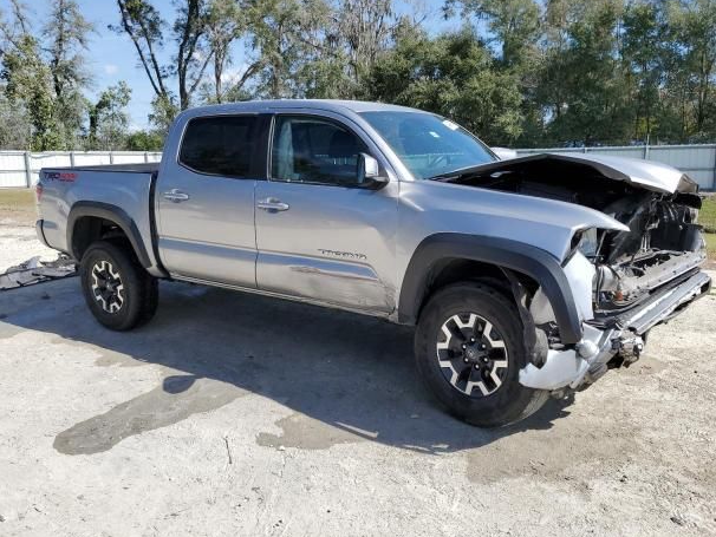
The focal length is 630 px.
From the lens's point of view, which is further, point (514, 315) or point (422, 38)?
point (422, 38)

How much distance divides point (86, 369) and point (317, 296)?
1994 millimetres

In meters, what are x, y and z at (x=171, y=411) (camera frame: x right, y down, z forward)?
(-1.24, 0.95, 4.22)

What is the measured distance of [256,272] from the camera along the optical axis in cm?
479

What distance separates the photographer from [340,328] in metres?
5.88

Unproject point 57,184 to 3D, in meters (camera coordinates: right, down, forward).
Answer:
(-2.92, -0.81, 6.12)

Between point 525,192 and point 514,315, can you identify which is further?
point 525,192

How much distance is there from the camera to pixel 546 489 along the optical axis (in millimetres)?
3235

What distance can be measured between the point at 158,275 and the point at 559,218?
3538mm

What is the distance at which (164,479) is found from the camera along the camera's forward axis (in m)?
3.39

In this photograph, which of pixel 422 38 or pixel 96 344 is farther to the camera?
pixel 422 38

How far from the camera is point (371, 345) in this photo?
5.43 meters

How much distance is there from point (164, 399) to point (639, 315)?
3.15 metres

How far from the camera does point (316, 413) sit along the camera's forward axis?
413 centimetres

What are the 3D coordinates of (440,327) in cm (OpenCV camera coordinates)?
(51, 37, 392)

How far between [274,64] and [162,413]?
3670 cm

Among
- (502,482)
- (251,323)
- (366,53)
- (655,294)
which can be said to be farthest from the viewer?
(366,53)

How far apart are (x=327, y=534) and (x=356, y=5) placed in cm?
4053

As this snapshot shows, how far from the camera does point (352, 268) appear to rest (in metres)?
4.25

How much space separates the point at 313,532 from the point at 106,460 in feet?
4.57

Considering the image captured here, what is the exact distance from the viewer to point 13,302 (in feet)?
23.1

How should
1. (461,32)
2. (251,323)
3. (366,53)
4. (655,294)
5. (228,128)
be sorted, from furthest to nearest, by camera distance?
(366,53), (461,32), (251,323), (228,128), (655,294)

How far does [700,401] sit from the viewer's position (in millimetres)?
4204
